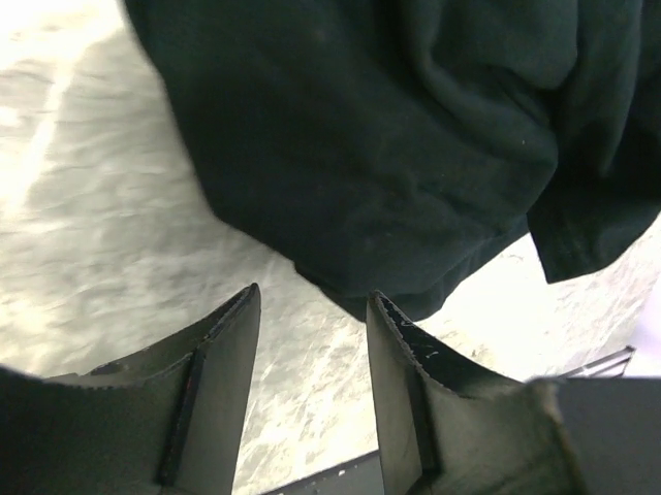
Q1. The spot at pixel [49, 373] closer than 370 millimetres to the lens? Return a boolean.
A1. true

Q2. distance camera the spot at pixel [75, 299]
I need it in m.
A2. 0.156 metres

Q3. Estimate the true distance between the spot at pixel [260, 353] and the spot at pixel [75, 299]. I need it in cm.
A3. 9.5 centimetres

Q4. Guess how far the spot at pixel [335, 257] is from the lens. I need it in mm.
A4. 174 millimetres

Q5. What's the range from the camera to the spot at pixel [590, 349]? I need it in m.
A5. 0.522 metres

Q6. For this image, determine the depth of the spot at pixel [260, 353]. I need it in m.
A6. 0.218 metres

